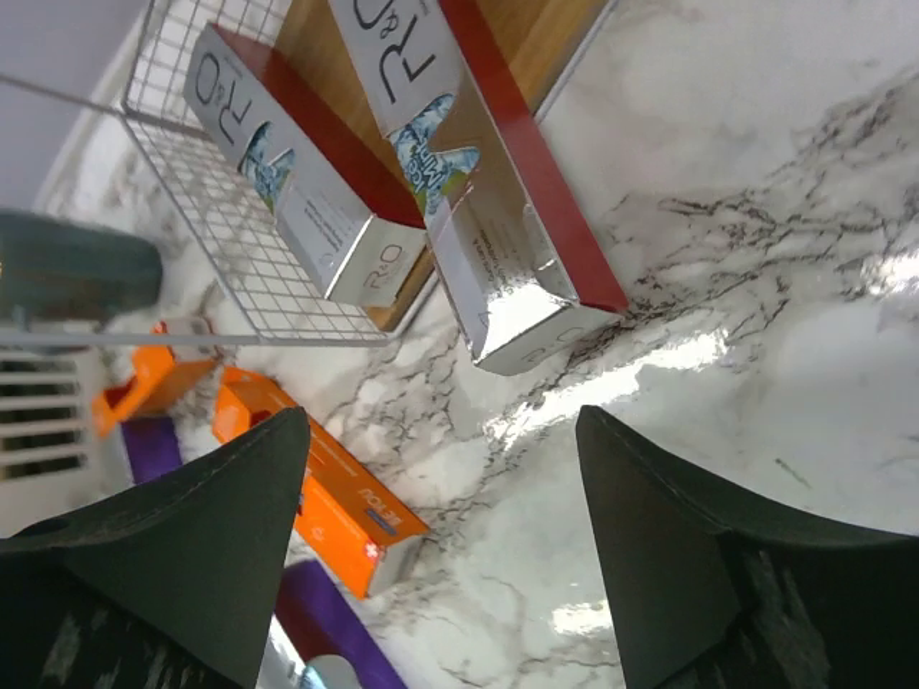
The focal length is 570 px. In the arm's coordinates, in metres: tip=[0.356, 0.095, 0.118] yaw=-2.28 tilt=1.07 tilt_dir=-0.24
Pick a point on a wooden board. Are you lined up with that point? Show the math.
Wooden board: pixel (537, 32)
Spot straight below the gripper: (611, 399)
Error right in the picture ≈ -0.020 m
Error up in the picture ≈ 0.152 m
Picture right, in the arm's axes = (cos(yaw), sin(yaw)) = (cos(-2.28), sin(-2.28)) = (-0.651, -0.759)
Picture up, in the arm's axes = (-sin(yaw), cos(yaw)) = (0.759, -0.651)
Move = error right · picture right + error up · picture up = -0.020 · (-0.651, -0.759) + 0.152 · (0.759, -0.651) = (0.128, -0.084) m
Goal = tip + move = (0.356, 0.095) + (0.128, -0.084) = (0.484, 0.011) m
Distance to move = √(0.128² + (-0.084)²) = 0.153 m
Lined up (within 0.02 m)? 0.153 ≥ 0.02, so no
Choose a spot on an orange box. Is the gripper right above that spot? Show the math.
Orange box: pixel (167, 372)
Spot straight below the gripper: (611, 399)
Error right in the picture ≈ -0.308 m
Error up in the picture ≈ 0.011 m
Picture right, in the arm's axes = (cos(yaw), sin(yaw)) = (cos(-2.28), sin(-2.28)) = (-0.651, -0.759)
Picture up, in the arm's axes = (-sin(yaw), cos(yaw)) = (0.759, -0.651)
Move = error right · picture right + error up · picture up = -0.308 · (-0.651, -0.759) + 0.011 · (0.759, -0.651) = (0.209, 0.227) m
Goal = tip + move = (0.356, 0.095) + (0.209, 0.227) = (0.565, 0.322) m
Distance to move = √(0.209² + 0.227²) = 0.309 m
Lined up (within 0.02 m)? 0.309 ≥ 0.02, so no
